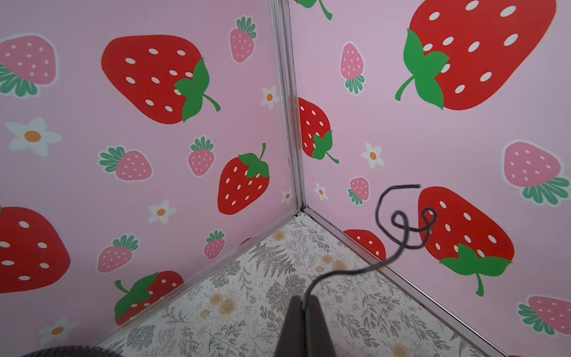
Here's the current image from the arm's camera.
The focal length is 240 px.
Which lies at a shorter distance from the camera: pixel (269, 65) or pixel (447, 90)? pixel (447, 90)
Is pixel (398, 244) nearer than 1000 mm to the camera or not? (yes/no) yes
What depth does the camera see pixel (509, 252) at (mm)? roughly 387 mm
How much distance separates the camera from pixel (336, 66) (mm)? roughly 538 mm
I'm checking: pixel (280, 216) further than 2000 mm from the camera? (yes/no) no
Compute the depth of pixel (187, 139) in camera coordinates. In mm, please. roughly 590 mm
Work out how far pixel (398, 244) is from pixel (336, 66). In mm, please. roughly 435 mm
